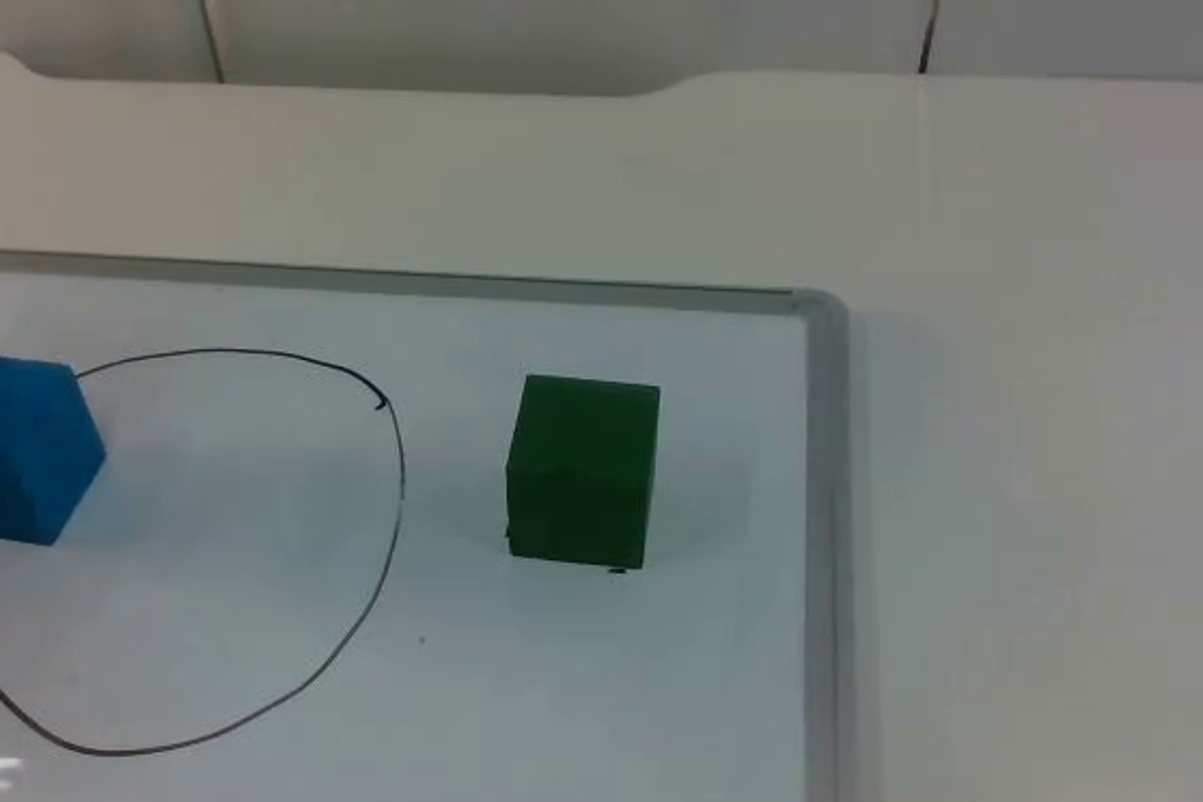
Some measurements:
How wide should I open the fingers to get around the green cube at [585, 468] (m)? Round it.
0.05 m.
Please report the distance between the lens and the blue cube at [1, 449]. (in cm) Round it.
46 cm.
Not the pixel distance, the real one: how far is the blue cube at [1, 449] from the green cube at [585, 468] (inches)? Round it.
8 in.
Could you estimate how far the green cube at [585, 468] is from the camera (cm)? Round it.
45 cm.
